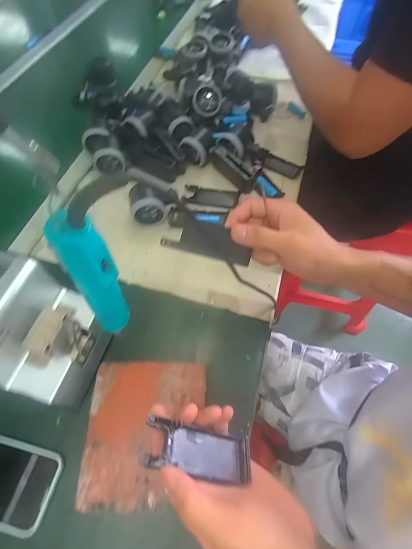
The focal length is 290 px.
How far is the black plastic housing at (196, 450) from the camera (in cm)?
25.8
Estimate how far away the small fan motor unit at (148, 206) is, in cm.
49.2
